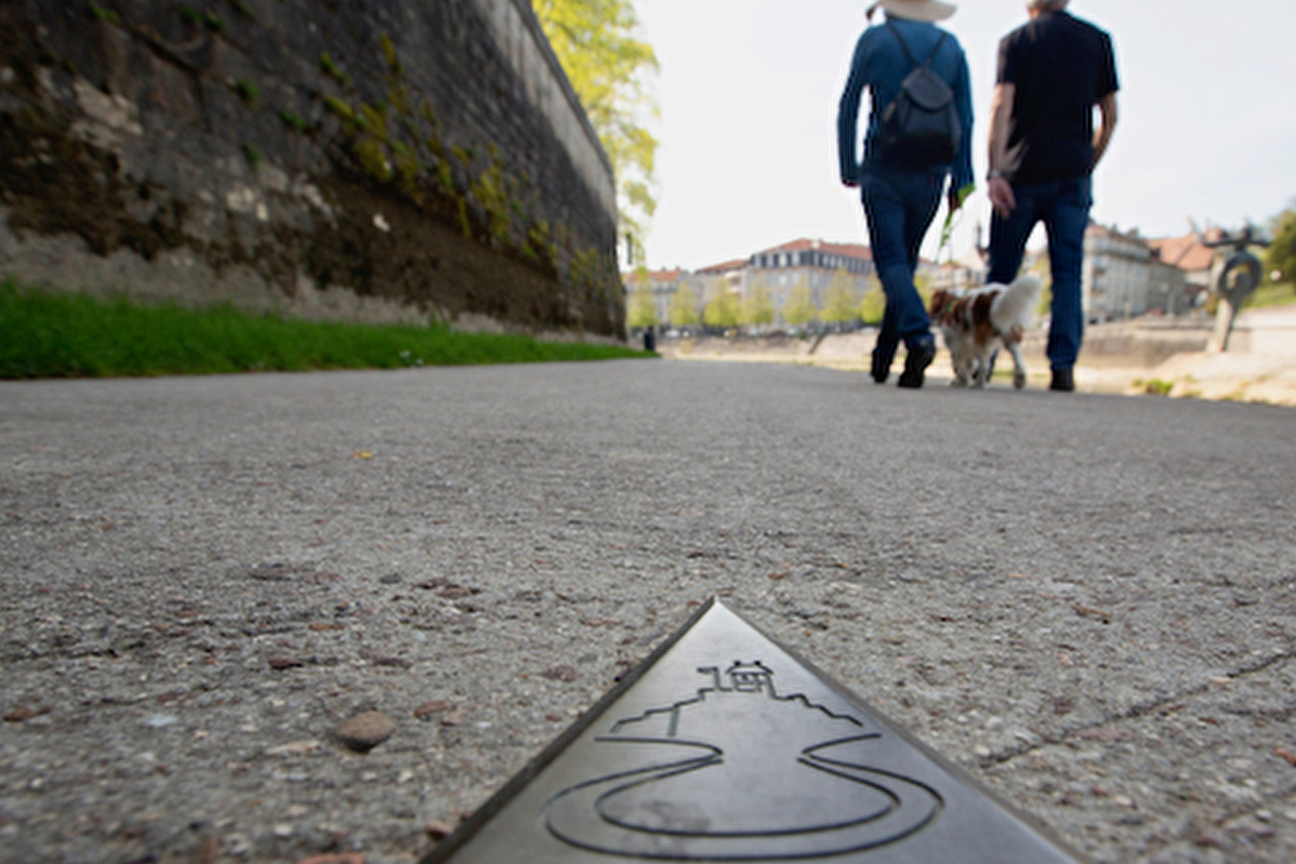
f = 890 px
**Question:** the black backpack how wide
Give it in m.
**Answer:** 0.3 metres

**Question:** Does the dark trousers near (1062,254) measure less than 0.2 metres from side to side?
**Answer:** No

